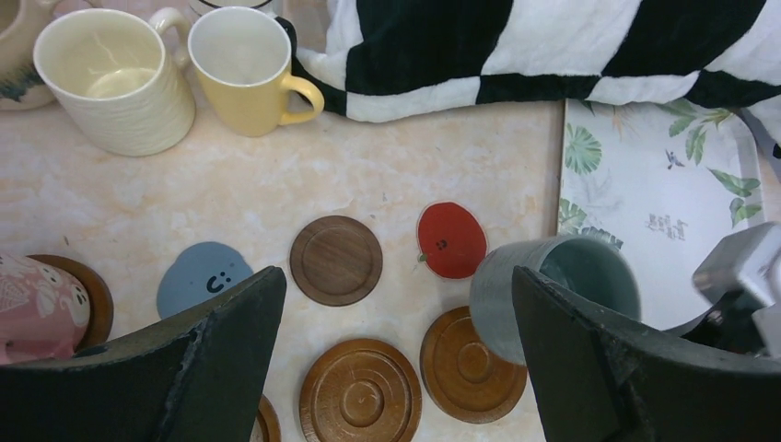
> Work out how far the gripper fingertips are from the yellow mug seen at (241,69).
Around 327 mm, I'd say.
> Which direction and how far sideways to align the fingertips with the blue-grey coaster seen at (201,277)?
Roughly 178 mm to the left for the blue-grey coaster seen at (201,277).
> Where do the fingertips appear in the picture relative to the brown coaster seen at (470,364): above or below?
In the picture, the fingertips are above the brown coaster seen at (470,364).
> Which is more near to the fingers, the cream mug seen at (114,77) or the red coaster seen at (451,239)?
That's the red coaster.
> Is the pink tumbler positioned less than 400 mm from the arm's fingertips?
yes
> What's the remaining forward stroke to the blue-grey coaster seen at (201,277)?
About 111 mm.
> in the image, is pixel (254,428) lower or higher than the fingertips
Pixel (254,428) is lower in the image.
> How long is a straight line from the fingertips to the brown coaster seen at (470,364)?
It measures 275 mm.
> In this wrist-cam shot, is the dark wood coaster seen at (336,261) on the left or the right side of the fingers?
Left, I think.
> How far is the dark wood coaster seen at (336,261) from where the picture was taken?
It's about 388 mm away.
